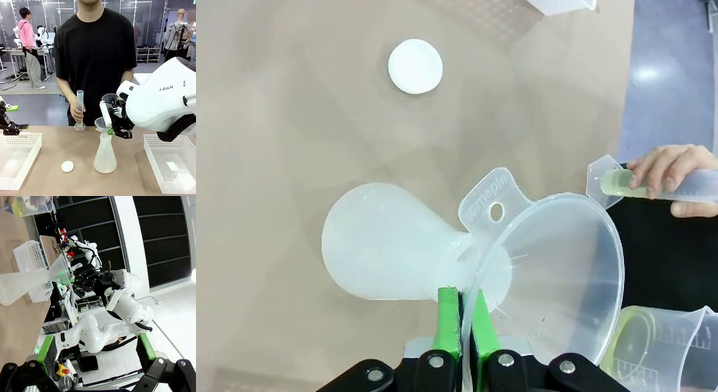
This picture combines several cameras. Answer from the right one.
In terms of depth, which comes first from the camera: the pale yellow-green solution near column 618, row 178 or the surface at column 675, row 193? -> surface at column 675, row 193
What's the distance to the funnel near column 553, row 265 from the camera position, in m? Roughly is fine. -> 0.19
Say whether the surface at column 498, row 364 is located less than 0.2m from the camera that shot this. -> Yes.
